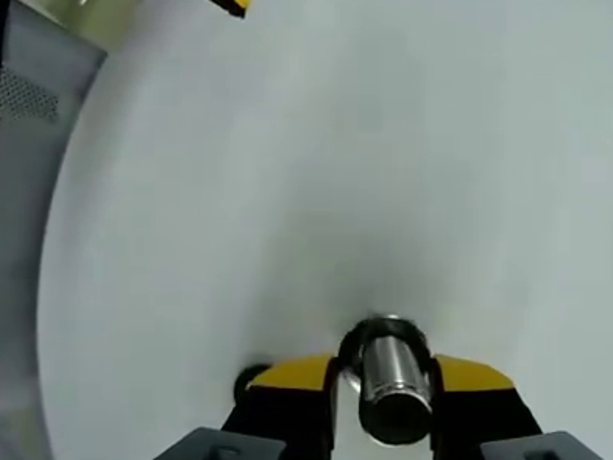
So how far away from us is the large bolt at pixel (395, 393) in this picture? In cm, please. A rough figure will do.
About 7 cm.
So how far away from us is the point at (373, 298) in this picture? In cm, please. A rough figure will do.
About 14 cm.
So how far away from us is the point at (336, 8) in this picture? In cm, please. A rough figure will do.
About 16 cm.
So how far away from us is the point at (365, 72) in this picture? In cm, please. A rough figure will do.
About 15 cm.
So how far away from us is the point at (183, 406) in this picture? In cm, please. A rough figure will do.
About 15 cm.
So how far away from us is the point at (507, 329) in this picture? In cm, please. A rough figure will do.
About 13 cm.
